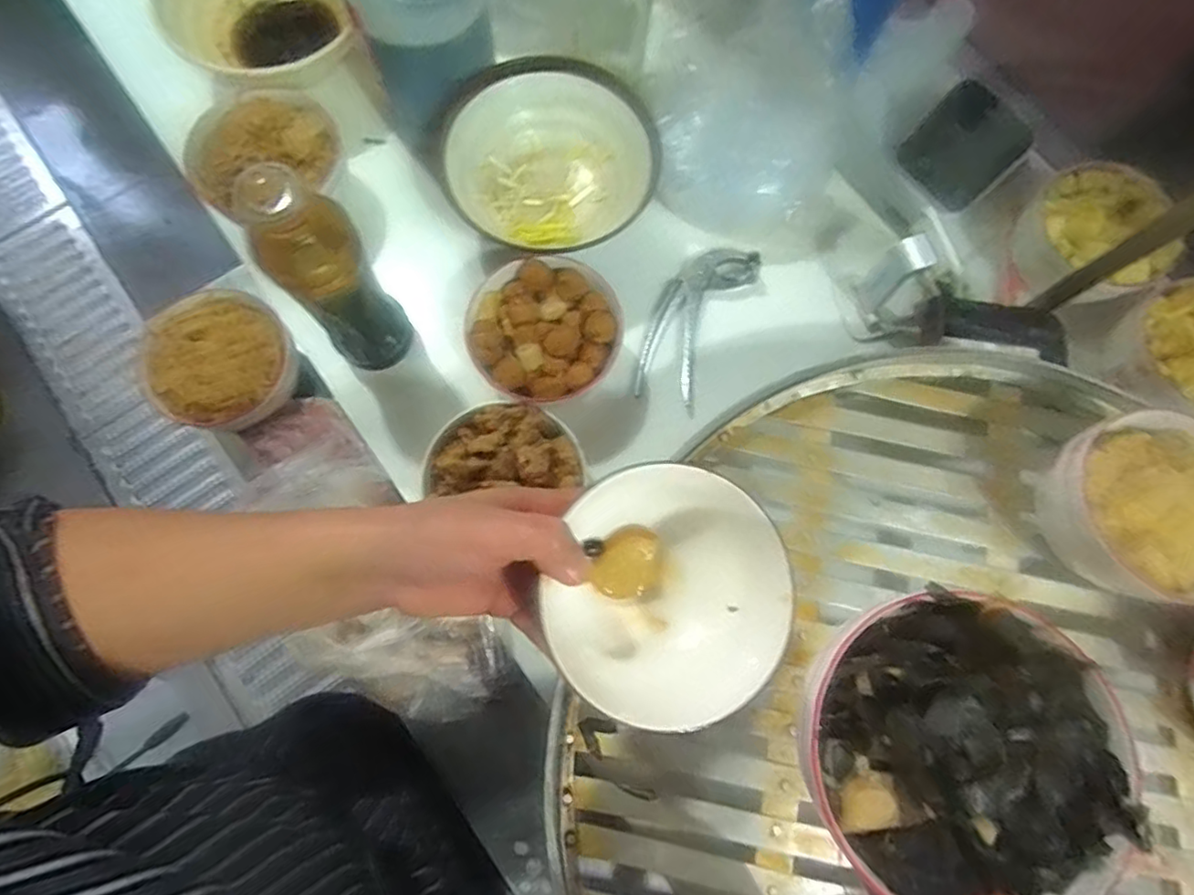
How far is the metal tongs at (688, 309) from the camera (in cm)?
58.2
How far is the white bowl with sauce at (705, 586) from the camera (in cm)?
34.5
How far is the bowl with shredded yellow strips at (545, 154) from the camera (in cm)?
56.9
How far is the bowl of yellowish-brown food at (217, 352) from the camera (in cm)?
56.0
